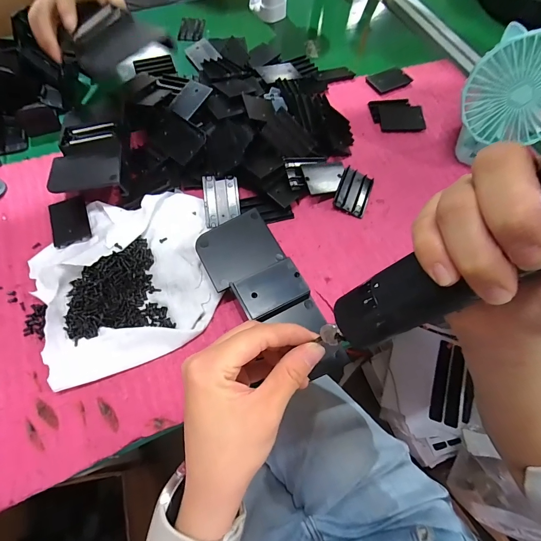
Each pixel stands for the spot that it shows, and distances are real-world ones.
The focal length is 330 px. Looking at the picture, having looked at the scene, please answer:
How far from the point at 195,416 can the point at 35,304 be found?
20.7cm

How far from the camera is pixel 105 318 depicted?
291mm

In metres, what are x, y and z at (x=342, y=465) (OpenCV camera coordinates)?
(0.091, 0.246, 0.421)

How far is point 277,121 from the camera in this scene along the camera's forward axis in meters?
0.361

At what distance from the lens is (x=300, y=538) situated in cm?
38.1

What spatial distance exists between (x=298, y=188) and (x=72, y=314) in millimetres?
247

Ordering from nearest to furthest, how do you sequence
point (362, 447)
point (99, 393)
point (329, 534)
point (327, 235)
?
point (99, 393) → point (327, 235) → point (329, 534) → point (362, 447)

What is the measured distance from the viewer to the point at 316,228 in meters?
0.352

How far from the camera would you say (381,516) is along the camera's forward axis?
380 millimetres

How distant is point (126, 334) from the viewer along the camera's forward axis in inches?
11.30

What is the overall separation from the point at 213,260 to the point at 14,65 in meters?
0.361

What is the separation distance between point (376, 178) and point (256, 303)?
21.4 cm

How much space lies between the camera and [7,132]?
0.401 meters

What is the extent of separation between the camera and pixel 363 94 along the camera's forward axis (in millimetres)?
442

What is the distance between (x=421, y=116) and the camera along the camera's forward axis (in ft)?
1.381

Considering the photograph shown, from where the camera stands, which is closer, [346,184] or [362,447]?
[346,184]

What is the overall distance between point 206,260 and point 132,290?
7.5 centimetres

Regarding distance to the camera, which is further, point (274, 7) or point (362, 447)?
point (274, 7)

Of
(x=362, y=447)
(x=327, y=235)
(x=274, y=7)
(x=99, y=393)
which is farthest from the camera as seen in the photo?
(x=274, y=7)

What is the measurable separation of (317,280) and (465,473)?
676 millimetres

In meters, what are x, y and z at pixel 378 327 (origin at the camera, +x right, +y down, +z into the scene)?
(0.057, 0.031, 0.178)

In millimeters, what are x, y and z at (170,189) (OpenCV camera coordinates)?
(-108, -87, 360)

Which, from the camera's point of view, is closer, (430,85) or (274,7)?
(430,85)
